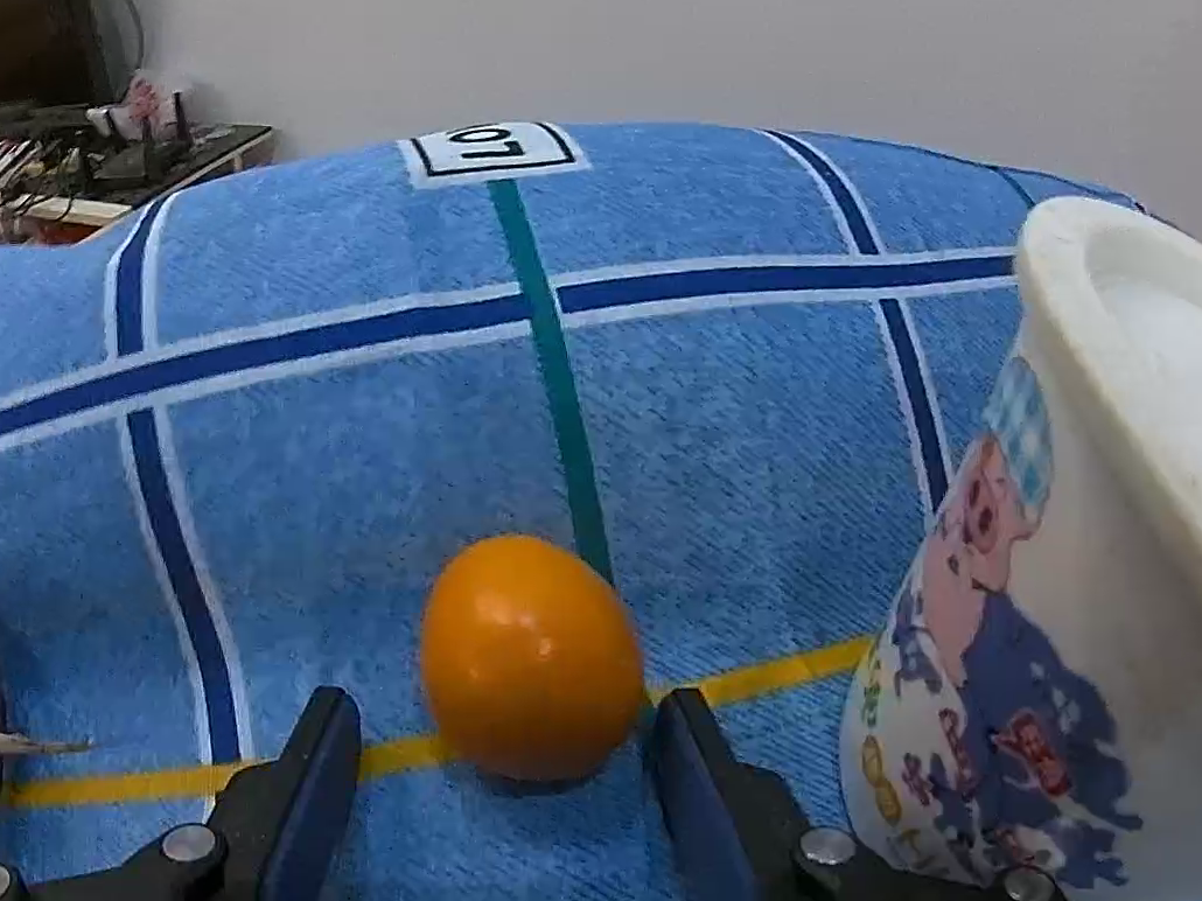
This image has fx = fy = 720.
Looking through the back of a transparency of this image, is the orange at (x=530, y=662) on the right or left of the white mug? Answer: Right.
Pushing the white mug in a straight line until it touches the orange at (x=530, y=662): which way does the white mug travel in the camera's view, right or left? Answer: Left.
If the image were rotated 180 degrees, which side would the cloth at (x=193, y=456) be on, left or right? Answer: Right.
If the orange at (x=530, y=662) gets picked up only if it is not closer to the camera than the white mug, does the orange at (x=530, y=662) get picked up? Answer: Yes.
